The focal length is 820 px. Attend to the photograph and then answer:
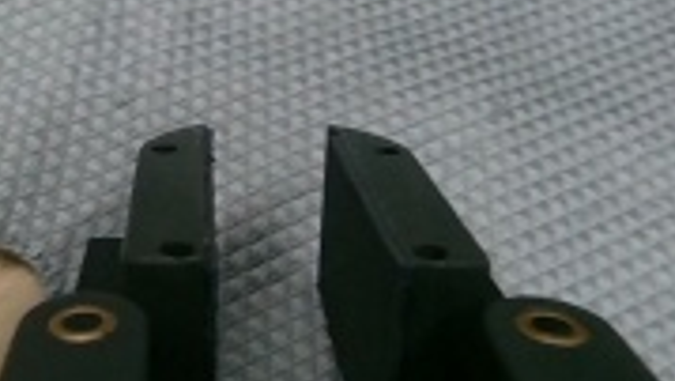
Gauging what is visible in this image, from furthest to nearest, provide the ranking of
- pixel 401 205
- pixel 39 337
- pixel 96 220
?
pixel 96 220 > pixel 401 205 > pixel 39 337

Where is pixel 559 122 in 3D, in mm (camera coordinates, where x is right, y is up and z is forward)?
(43, 14, 172)

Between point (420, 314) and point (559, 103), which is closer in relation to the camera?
point (420, 314)

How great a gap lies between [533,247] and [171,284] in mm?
96

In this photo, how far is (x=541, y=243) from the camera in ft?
0.527

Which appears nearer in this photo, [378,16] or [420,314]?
[420,314]

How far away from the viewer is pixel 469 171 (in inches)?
6.48

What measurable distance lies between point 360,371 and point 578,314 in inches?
1.02

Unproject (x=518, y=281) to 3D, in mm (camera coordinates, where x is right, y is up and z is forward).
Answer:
(31, -16, 156)

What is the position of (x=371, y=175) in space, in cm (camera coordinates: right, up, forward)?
(0.3, 0.2, 9.6)

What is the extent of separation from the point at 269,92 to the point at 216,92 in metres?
0.011

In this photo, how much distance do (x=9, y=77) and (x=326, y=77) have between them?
2.47 inches

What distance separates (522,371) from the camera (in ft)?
0.230

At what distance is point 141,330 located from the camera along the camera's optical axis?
0.224 ft

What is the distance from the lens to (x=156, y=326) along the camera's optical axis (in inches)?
3.10

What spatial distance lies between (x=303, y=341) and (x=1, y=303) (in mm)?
52

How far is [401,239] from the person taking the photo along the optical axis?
0.084m

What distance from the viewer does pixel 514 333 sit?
0.243 ft

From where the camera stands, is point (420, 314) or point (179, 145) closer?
point (420, 314)

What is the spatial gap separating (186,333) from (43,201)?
6.9cm

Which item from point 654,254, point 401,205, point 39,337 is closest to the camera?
point 39,337

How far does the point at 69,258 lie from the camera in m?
0.130

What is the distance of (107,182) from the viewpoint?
0.466 ft
